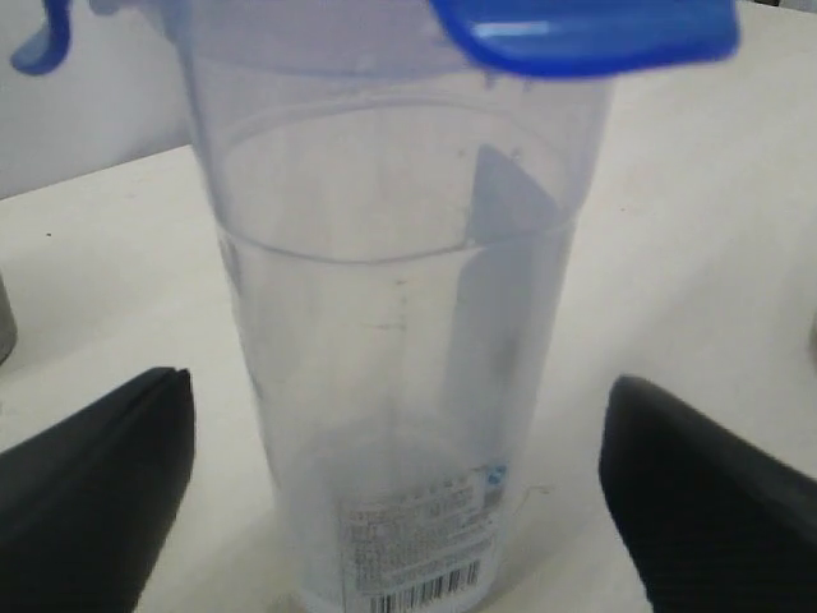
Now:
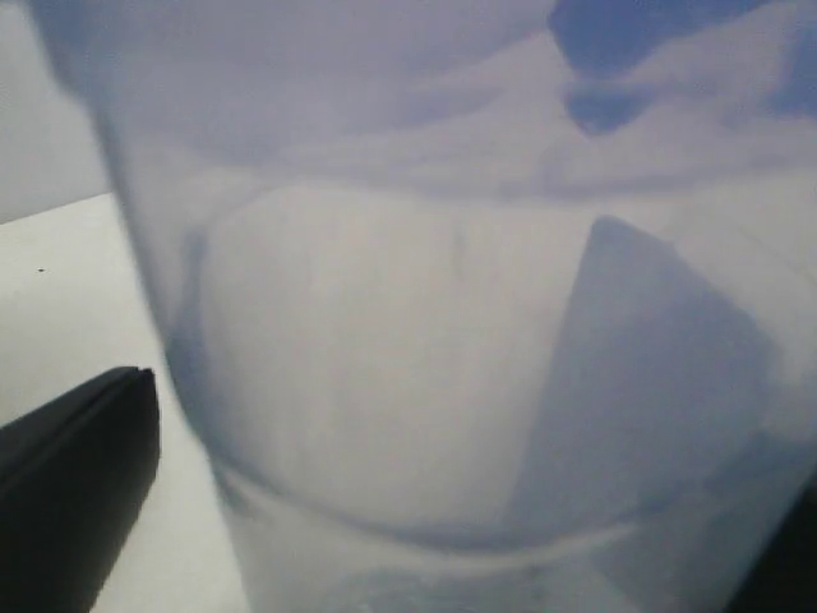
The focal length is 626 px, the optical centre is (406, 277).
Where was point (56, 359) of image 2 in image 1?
[70, 303]
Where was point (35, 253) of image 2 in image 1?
[40, 221]
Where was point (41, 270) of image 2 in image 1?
[49, 234]
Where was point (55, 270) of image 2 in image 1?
[60, 234]
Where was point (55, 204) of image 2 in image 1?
[53, 181]
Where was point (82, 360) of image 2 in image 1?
[92, 303]
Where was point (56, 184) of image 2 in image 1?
[54, 163]
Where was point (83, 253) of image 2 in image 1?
[83, 220]
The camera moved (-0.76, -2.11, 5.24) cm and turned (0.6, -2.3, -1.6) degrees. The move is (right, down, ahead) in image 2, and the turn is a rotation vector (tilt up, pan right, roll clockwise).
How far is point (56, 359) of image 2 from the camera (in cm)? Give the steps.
Same point in image 1: (70, 303)
Lens distortion: small
Without the rotation = (70, 303) rotated by (-0.6, 2.3, 1.6) degrees = (101, 300)
Disparity in y = 300 − 359 = -59 px
Pixels from centre = 300 − 277 = 23 px
Depth = (focal length × move down − pixels from centre × move ahead) ÷ disparity = (626 × (-2.11) − 23 × 5.24) ÷ (-59) = (-1320.86 − 120.52) ÷ (-59) = -1441.38 ÷ (-59) = 24.4 cm
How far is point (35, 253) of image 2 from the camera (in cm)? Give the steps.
Same point in image 1: (40, 221)
Lens distortion: small
Without the rotation = (40, 221) rotated by (-0.6, 2.3, 1.6) degrees = (75, 219)
Disparity in x = 75 − 35 = 40 px
Pixels from centre = 75 − 406 = -331 px
Depth = (focal length × move right − pixels from centre × move ahead) ÷ disparity = (626 × (-0.76) − (-331) × 5.24) ÷ 40 = (-475.76 − (-1734.44)) ÷ 40 = 1258.68 ÷ 40 = 31.5 cm
